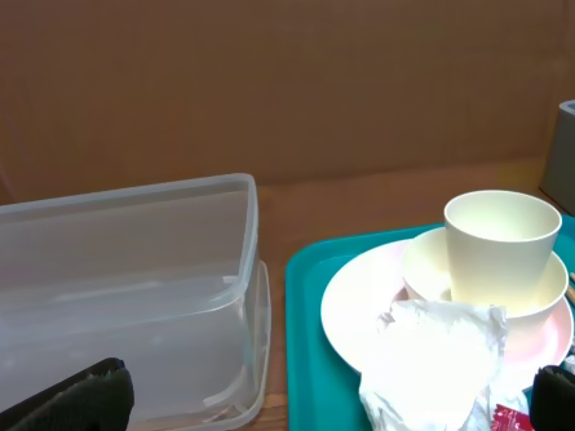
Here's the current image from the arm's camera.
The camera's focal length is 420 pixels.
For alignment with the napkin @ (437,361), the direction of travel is right.
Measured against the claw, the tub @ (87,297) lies left.
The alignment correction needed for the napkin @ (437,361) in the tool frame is 6 centimetres to the right and 11 centimetres down.
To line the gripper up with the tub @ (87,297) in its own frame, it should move 24 centimetres to the left and 16 centimetres down.
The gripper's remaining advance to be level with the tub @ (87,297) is 27 centimetres.
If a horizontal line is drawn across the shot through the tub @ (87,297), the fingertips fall below it.
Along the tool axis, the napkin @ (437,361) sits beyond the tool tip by 12 centimetres.
